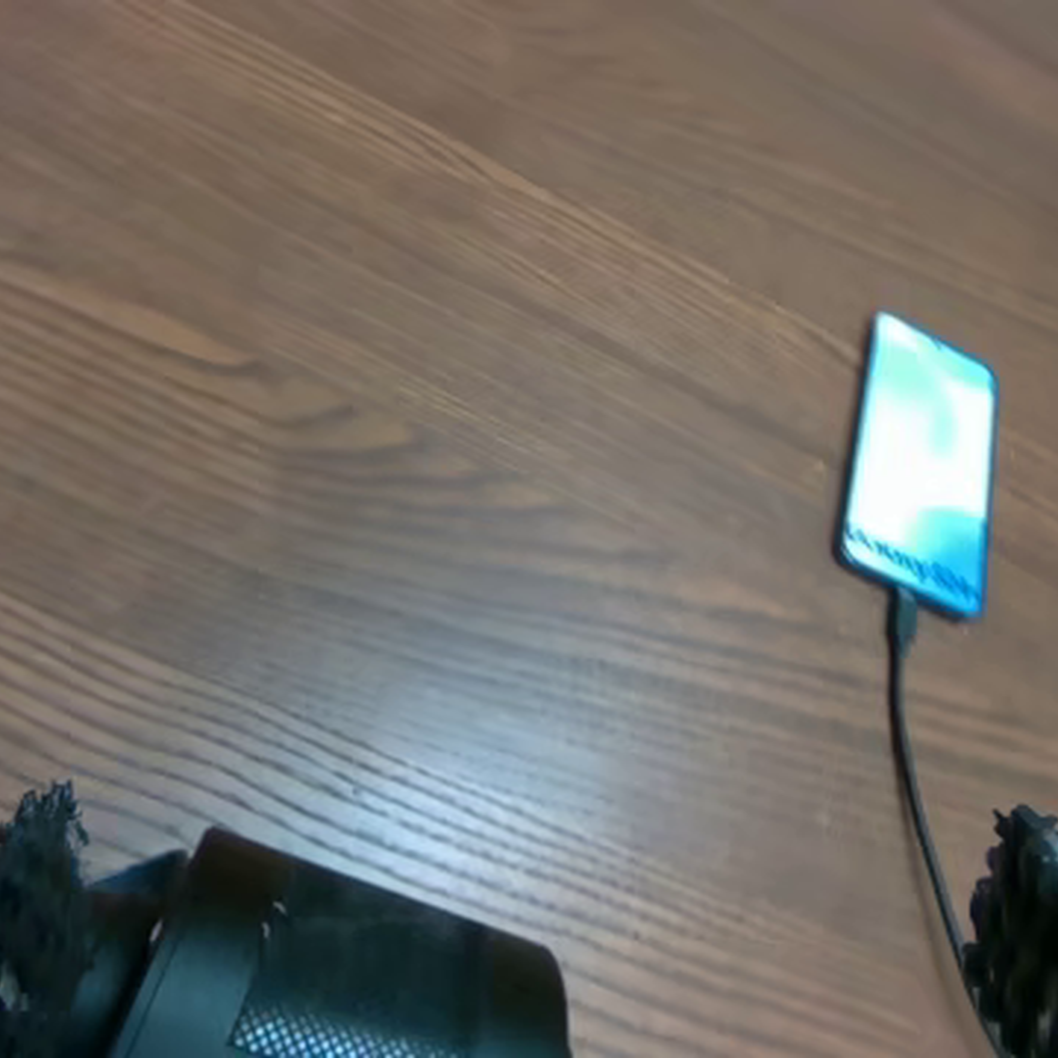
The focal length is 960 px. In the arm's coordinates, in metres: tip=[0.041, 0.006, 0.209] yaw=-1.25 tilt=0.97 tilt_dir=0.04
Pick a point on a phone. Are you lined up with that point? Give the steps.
Phone: at (915, 515)
Going straight down, the gripper lands at: (254, 951)
Error right in the picture ≈ 0.270 m
Error up in the picture ≈ 0.190 m
Picture right, in the arm's axes = (cos(yaw), sin(yaw)) = (cos(-1.25), sin(-1.25)) = (0.315, -0.949)
Picture up, in the arm's axes = (-sin(yaw), cos(yaw)) = (0.949, 0.315)
Move = error right × picture right + error up × picture up = 0.270 × (0.315, -0.949) + 0.190 × (0.949, 0.315) = (0.265, -0.196) m
Target = tip + move = (0.041, 0.006) + (0.265, -0.196) = (0.306, -0.190) m
Distance to move = √(0.265² + (-0.196)²) = 0.330 m
Lined up (within 0.02 m)? 0.330 ≥ 0.02, so no
